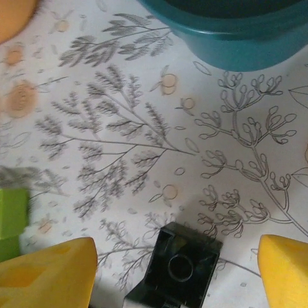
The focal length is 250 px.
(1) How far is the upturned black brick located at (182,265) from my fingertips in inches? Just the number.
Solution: 1.4
